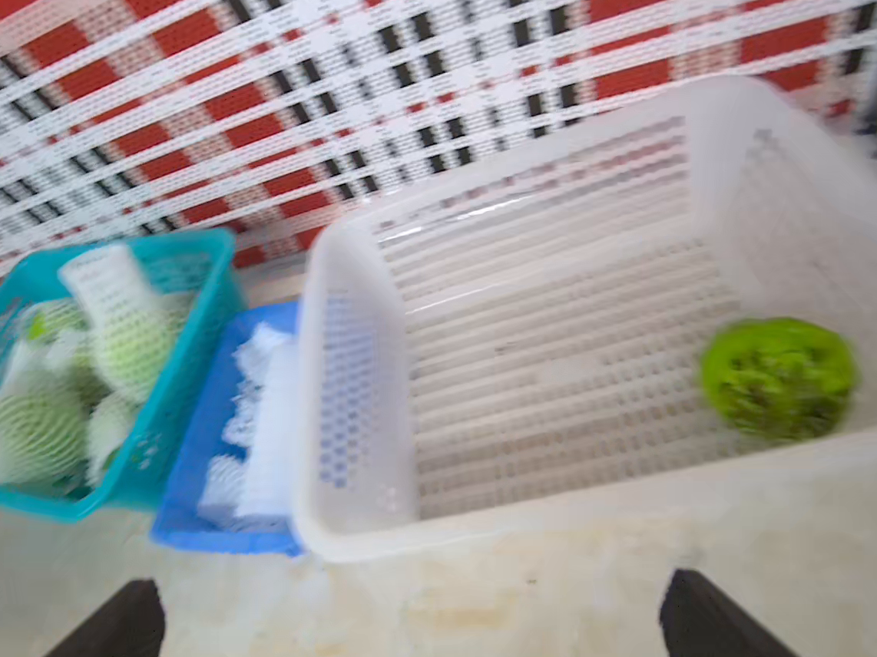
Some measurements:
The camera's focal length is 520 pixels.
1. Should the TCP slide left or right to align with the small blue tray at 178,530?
left
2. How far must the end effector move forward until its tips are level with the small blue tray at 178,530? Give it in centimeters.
21.7 cm
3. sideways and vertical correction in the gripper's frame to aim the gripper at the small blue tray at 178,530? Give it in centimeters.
left 17.0 cm and down 21.7 cm
